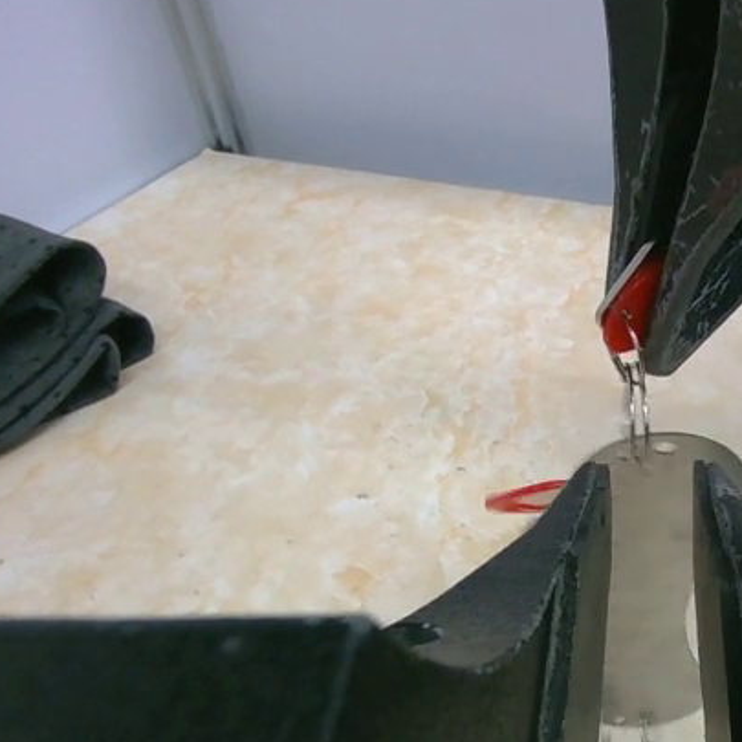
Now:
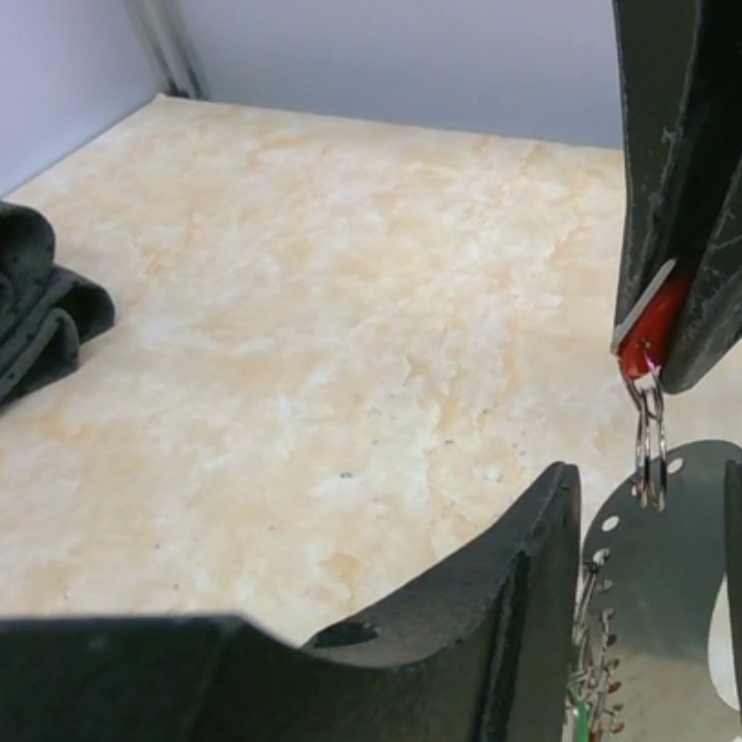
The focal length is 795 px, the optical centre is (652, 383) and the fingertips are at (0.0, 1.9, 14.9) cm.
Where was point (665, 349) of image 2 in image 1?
[645, 326]
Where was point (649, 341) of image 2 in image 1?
[630, 314]
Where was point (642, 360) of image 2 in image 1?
[625, 333]
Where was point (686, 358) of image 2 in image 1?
[662, 334]
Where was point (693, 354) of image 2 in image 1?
[668, 331]
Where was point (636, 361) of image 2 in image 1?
[619, 334]
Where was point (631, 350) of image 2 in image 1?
[613, 321]
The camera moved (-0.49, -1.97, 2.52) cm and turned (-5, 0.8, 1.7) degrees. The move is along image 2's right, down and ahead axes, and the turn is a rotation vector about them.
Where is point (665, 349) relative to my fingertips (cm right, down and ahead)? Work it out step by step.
In image 1: (645, 326)
Lens distortion: small
With the camera's turn undone = (645, 326) rotated by (5, -0.8, -1.7) degrees = (631, 256)
Shift in y = 256 - 349 = -93 px
Pixels from centre = 256 - 383 = -127 px
Depth = (focal length * move down - pixels from centre * move ahead) / shift = (795 * (-1.97) - (-127) * 2.52) / (-93) = (-1566.15 - (-320.04)) / (-93) = -1246.11 / (-93) = 13.4 cm
Right of the camera = (x - centre x) * depth / focal length = (665 - 652) * 13.4 / 795 = 0.2 cm
Down from the camera = (y - centre y) * depth / focal length = (349 - 383) * 13.4 / 795 = -0.6 cm
Offset = (right, down, depth) - fingertips = (0.2, -0.6, 13.4) - (0.0, 1.9, 14.9) = (0.2, -2.5, -1.5) cm
Between the fingers? no
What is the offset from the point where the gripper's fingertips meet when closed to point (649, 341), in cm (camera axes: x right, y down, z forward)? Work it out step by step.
In image 1: (630, 314)
Lens distortion: small
With the camera's turn undone = (630, 314) rotated by (5, -0.8, -1.7) degrees = (615, 244)
Shift in y = 244 - 341 = -97 px
Pixels from centre = 244 - 383 = -139 px
Depth = (focal length * move down - pixels from centre * move ahead) / shift = (795 * (-1.97) - (-139) * 2.52) / (-97) = (-1566.15 - (-350.28)) / (-97) = -1215.87 / (-97) = 12.5 cm
Right of the camera = (x - centre x) * depth / focal length = (649 - 652) * 12.5 / 795 = 0.0 cm
Down from the camera = (y - centre y) * depth / focal length = (341 - 383) * 12.5 / 795 = -0.7 cm
Offset = (right, down, depth) - fingertips = (0.0, -0.7, 12.5) - (0.0, 1.9, 14.9) = (0.0, -2.6, -2.4) cm
Between the fingers? no
